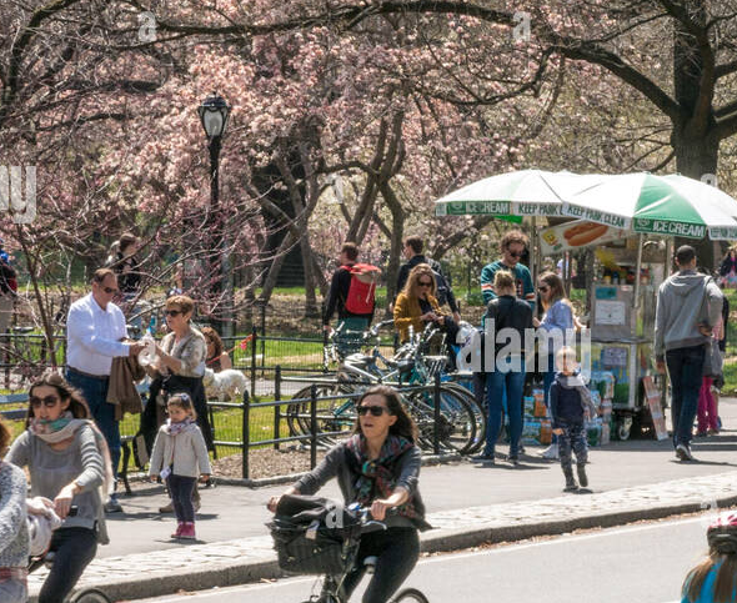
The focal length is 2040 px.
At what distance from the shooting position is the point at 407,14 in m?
26.9

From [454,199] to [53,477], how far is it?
12.6 metres

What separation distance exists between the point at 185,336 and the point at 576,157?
70.5 ft

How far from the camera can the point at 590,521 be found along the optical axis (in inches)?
677

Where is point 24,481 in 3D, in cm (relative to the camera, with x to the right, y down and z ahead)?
(-155, 81, 932)

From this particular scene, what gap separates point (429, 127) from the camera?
128 feet

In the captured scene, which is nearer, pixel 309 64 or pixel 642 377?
pixel 642 377

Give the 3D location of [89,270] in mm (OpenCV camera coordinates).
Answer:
(-3708, -407, 27625)

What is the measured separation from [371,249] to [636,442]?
67.5 feet

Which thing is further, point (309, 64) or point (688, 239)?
point (309, 64)

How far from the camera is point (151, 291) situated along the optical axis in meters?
24.1

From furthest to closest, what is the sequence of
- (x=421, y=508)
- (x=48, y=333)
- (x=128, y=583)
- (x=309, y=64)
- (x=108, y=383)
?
(x=309, y=64)
(x=48, y=333)
(x=108, y=383)
(x=128, y=583)
(x=421, y=508)

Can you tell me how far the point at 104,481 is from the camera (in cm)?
1005

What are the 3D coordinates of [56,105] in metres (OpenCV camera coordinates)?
(-3.17, -1.99, 21.28)

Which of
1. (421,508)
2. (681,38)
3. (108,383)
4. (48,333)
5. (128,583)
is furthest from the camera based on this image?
(681,38)

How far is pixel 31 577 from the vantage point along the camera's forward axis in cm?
1469

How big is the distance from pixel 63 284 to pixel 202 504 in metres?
8.60

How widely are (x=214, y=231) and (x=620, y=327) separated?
526 cm

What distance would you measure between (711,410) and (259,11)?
529 inches

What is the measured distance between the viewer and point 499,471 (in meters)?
20.3

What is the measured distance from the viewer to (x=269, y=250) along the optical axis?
43024 millimetres

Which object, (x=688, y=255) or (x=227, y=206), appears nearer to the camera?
(x=688, y=255)

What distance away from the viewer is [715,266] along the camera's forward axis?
27958mm
